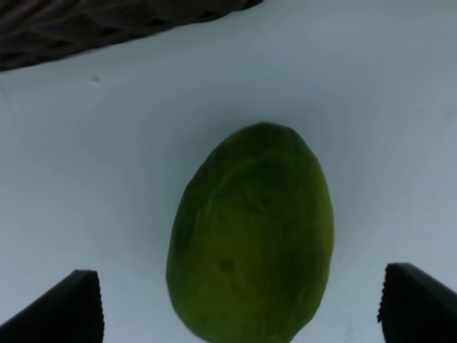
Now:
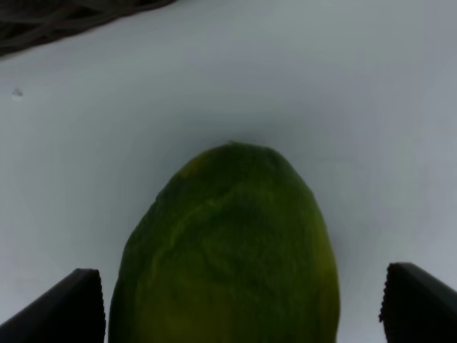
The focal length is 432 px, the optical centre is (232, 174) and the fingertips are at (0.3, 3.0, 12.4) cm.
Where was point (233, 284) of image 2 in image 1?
[262, 215]
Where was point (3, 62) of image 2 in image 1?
[84, 55]
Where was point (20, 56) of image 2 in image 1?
[99, 52]
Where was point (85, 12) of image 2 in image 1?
[156, 21]
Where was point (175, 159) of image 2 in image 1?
[214, 136]
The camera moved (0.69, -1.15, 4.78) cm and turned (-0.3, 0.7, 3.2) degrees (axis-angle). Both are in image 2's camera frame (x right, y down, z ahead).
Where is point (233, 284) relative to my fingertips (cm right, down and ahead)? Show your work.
Match in image 1: (262, 215)
Lens distortion: small
Without the rotation = (262, 215) rotated by (0.3, -0.7, -3.2) degrees = (259, 211)
Disparity in y = 211 - 284 = -73 px
Pixels from centre = 211 - 174 = 37 px
Depth = (focal length · move down - pixels from centre · move ahead) / disparity = (432 · (-1.15) - 37 · 4.78) / (-73) = (-496.8 - 176.86) / (-73) = -673.66 / (-73) = 9.2 cm
Right of the camera = (x - centre x) · depth / focal length = (233 - 232) · 9.2 / 432 = 0.0 cm
Down from the camera = (y - centre y) · depth / focal length = (284 - 174) · 9.2 / 432 = 2.3 cm
Offset = (right, down, depth) - fingertips = (0.0, 2.3, 9.2) - (0.3, 3.0, 12.4) = (-0.3, -0.7, -3.2) cm
Between the fingers? no
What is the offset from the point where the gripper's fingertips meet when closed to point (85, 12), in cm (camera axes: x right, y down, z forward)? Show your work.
Match in image 1: (156, 21)
Lens distortion: small
Without the rotation = (156, 21) rotated by (0.3, -0.7, -3.2) degrees = (142, 23)
Disparity in x = 142 - 85 = 57 px
Pixels from centre = 142 - 232 = -90 px
Depth = (focal length · move right - pixels from centre · move ahead) / disparity = (432 · 0.69 - (-90) · 4.78) / 57 = (298.08 - (-430.2)) / 57 = 728.28 / 57 = 12.8 cm
Right of the camera = (x - centre x) · depth / focal length = (85 - 232) · 12.8 / 432 = -4.4 cm
Down from the camera = (y - centre y) · depth / focal length = (12 - 174) · 12.8 / 432 = -4.8 cm
Offset = (right, down, depth) - fingertips = (-4.4, -4.8, 12.8) - (0.3, 3.0, 12.4) = (-4.7, -7.8, 0.4) cm
Between the fingers? no
